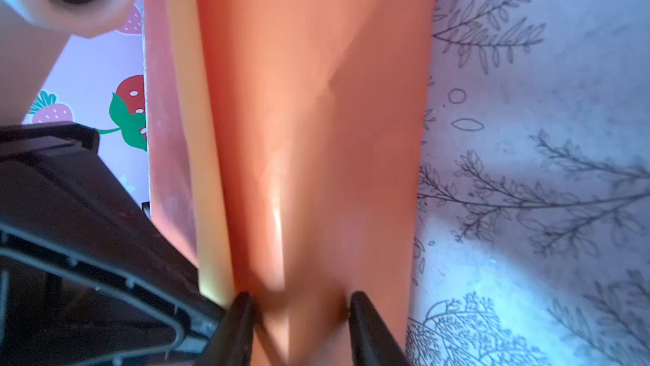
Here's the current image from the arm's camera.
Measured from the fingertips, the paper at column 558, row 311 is 8.4 cm away.
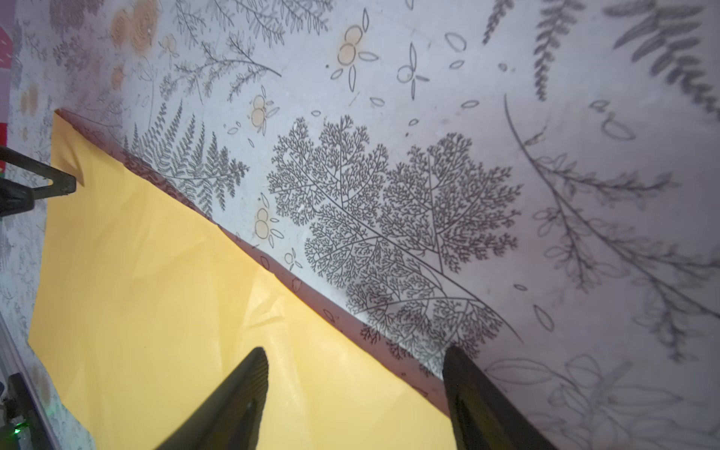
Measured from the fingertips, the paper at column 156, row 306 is 19.3 cm away.
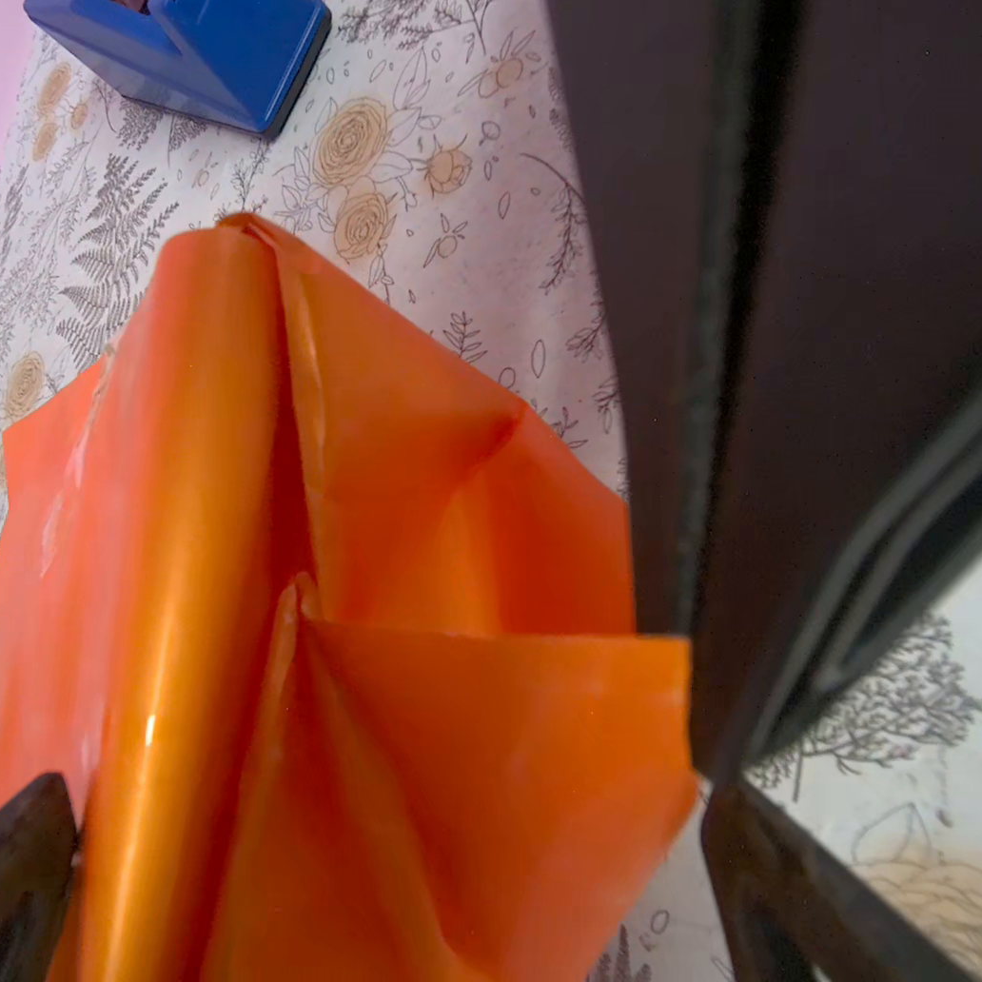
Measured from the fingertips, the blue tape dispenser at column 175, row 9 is 26.4 cm away.
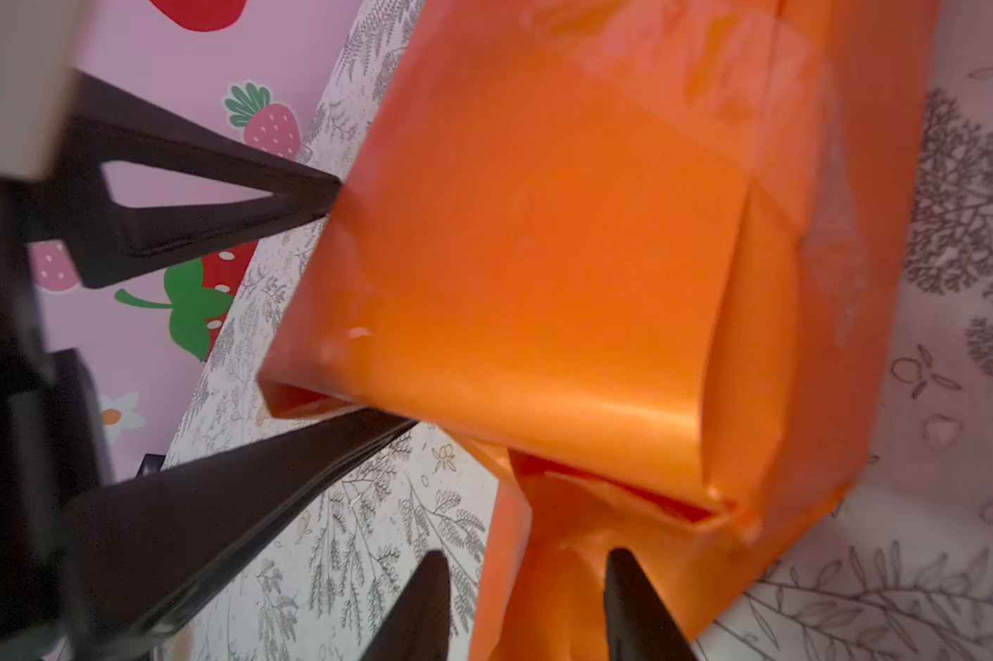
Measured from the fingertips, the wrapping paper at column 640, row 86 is 8.9 cm away.
